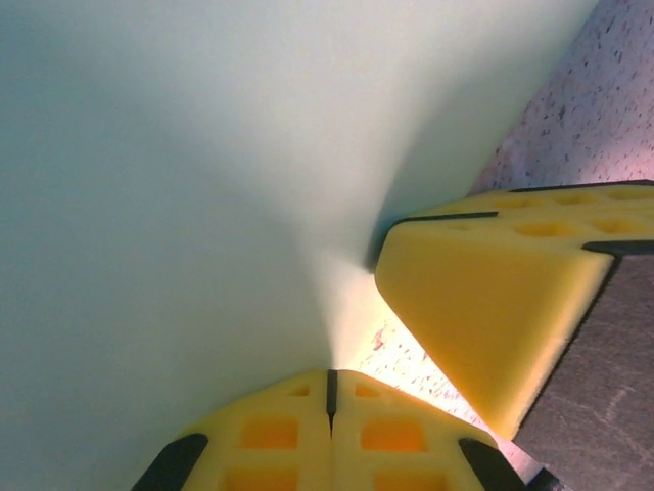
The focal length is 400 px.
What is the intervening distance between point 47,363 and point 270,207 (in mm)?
38

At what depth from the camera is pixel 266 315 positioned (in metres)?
0.074

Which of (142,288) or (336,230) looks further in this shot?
(336,230)

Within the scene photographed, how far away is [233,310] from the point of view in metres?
0.069

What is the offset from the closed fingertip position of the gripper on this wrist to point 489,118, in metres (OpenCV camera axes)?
(0.038, -0.065, 0.002)

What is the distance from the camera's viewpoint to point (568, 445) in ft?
0.211

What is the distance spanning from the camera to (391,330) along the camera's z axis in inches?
4.11

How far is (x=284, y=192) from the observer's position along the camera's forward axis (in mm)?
66

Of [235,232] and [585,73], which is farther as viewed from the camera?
[585,73]

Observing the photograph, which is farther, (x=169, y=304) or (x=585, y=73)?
(x=585, y=73)

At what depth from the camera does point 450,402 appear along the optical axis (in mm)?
151

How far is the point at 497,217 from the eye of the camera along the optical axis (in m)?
0.080

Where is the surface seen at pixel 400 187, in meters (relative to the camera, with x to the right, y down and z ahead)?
(0.015, -0.012, 0.084)

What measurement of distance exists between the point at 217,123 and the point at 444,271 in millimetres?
46

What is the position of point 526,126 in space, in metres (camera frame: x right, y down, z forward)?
(0.054, -0.032, 0.108)

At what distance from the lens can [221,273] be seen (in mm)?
65

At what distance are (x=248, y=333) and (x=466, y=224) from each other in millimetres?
46

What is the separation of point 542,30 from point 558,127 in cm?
3.5

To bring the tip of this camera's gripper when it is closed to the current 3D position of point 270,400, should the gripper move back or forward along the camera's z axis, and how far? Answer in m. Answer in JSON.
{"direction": "back", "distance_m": 0.019}

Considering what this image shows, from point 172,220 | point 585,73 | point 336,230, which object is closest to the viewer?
point 172,220

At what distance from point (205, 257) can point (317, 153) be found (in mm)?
25

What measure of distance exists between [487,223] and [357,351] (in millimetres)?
44

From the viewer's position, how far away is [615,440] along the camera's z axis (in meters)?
0.062

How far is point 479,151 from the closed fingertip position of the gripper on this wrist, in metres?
0.068

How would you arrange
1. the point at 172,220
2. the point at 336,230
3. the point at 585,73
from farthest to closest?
the point at 585,73
the point at 336,230
the point at 172,220

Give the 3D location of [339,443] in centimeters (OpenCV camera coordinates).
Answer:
(0.2, 3.0, 6.1)

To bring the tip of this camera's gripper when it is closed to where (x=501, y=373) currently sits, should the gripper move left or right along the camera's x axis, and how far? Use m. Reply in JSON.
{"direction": "right", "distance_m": 0.027}
